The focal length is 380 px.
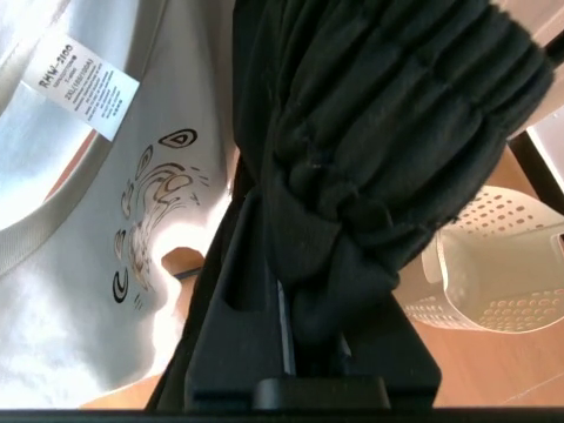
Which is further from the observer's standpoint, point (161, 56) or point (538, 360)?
point (538, 360)

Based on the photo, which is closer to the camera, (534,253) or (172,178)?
(172,178)

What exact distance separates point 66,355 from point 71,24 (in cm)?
21.3

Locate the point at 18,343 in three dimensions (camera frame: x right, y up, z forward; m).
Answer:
(-0.138, -0.069, 0.190)

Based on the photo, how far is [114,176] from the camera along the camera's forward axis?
0.808 ft

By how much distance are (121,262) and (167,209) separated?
20.5 cm

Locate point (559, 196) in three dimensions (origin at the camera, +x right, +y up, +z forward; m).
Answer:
(0.925, 0.049, 1.323)

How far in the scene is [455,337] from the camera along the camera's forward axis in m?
1.234

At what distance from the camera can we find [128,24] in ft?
0.558

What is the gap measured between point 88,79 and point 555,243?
1.217 m

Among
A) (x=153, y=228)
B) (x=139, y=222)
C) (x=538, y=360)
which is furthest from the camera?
(x=538, y=360)

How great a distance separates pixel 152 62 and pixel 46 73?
93 mm

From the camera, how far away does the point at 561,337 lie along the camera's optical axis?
129.3 cm

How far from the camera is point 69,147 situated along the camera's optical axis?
168 mm

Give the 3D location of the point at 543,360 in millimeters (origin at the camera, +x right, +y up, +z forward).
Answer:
(831, -475, 1258)

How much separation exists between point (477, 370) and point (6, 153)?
138.5 centimetres

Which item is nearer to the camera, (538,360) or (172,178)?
(172,178)

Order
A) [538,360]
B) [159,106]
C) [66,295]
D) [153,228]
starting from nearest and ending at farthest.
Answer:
[66,295]
[159,106]
[153,228]
[538,360]

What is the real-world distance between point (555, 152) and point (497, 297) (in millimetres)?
543

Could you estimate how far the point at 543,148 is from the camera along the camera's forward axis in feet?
4.420

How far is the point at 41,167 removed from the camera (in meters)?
0.160

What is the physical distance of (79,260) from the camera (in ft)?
0.758

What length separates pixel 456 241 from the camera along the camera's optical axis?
1.278 meters
